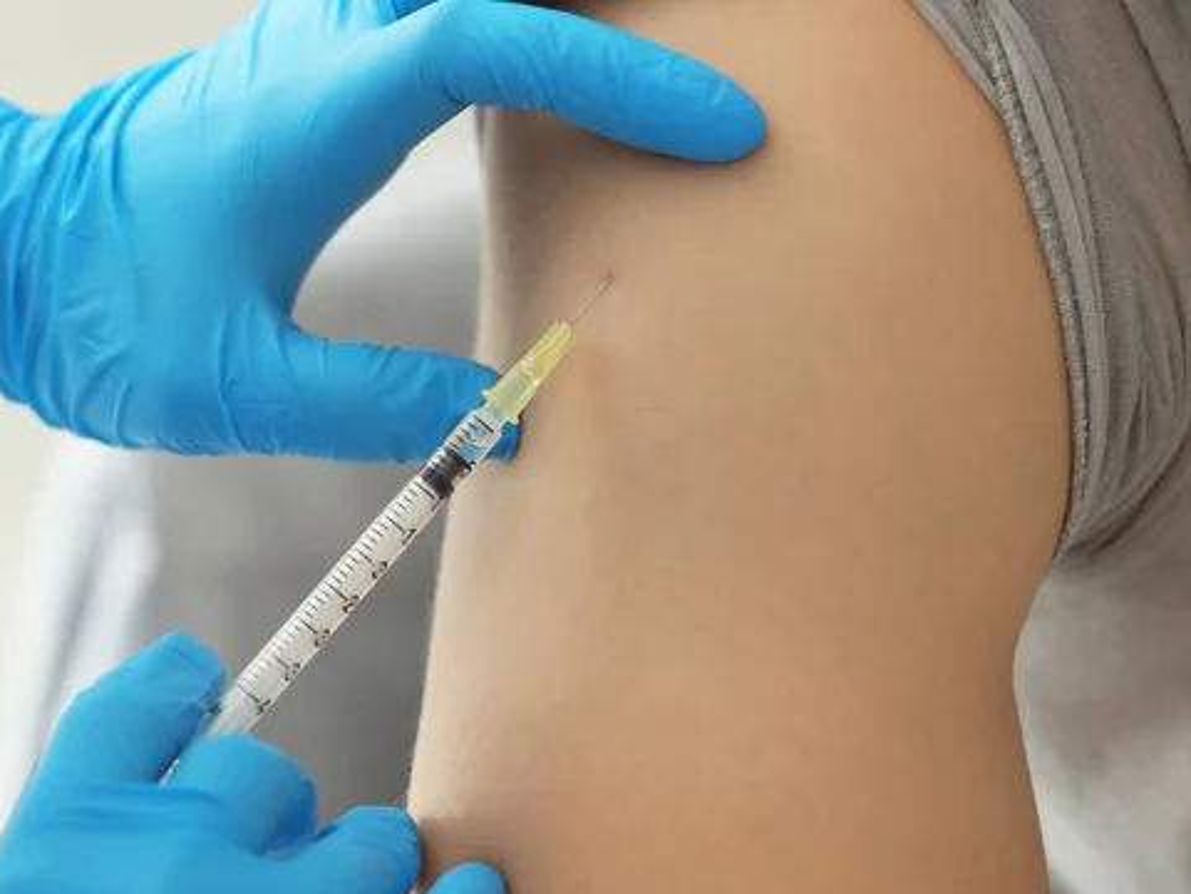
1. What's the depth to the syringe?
33.6 cm
